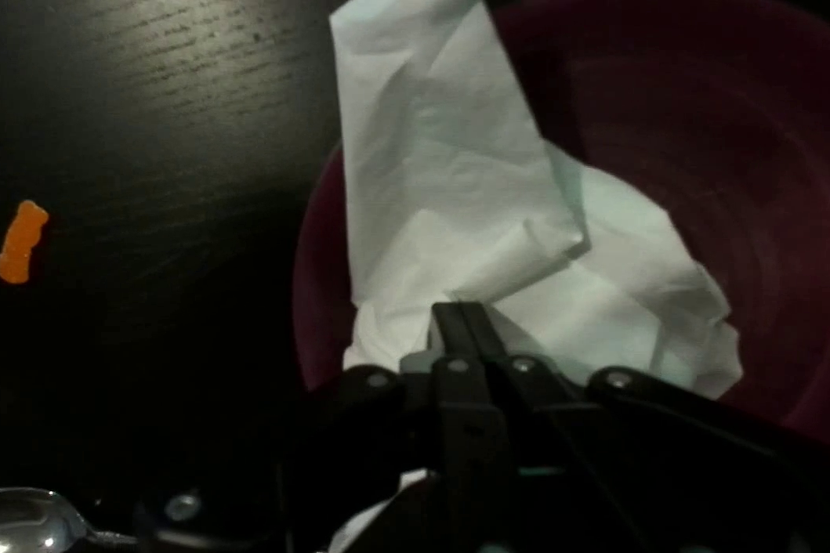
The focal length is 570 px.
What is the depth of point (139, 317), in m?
0.221
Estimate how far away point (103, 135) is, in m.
0.209
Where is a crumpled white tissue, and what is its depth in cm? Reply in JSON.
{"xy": [447, 188], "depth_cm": 16.7}
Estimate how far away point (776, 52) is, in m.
0.155
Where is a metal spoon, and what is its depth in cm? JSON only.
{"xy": [12, 523], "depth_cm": 23.5}
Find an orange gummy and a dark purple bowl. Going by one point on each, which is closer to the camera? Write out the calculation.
Orange gummy: pixel (20, 243), depth ≈ 22.4 cm
Dark purple bowl: pixel (768, 228), depth ≈ 17.3 cm
Depths: 17.3 < 22.4
Answer: dark purple bowl
